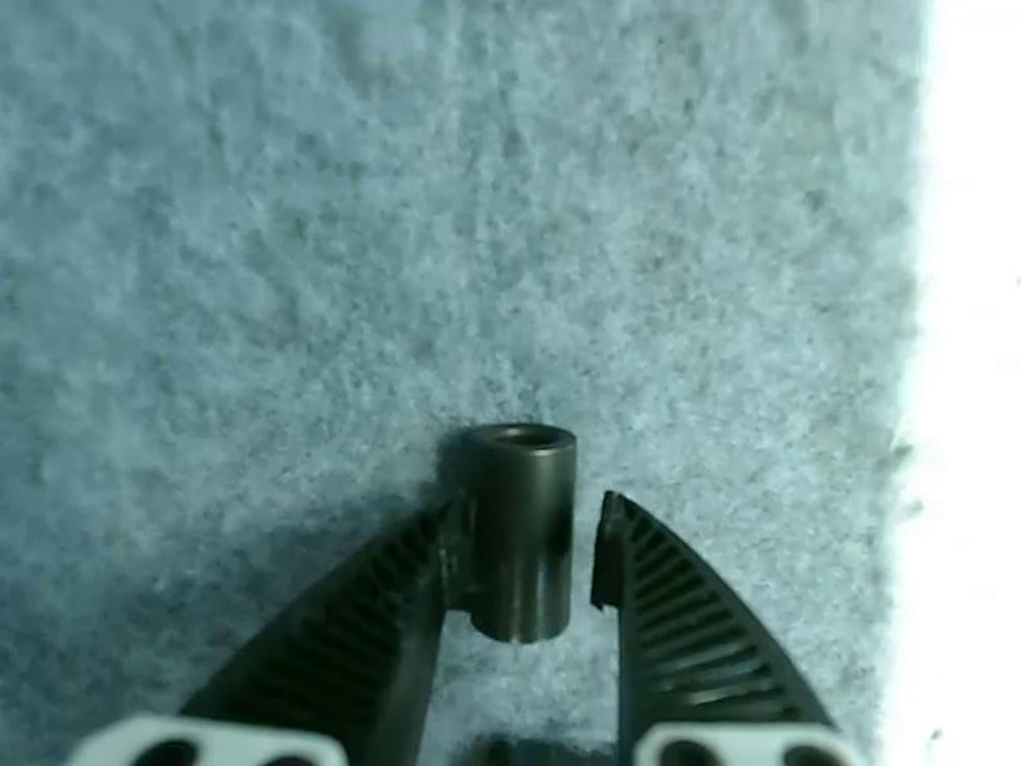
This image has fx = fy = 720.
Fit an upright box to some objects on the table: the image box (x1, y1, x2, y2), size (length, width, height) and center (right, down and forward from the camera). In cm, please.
dark metal cylinder: [466, 423, 578, 643], [3.3, 1.6, 1.7], [0.1, 2.4, 12.2] cm

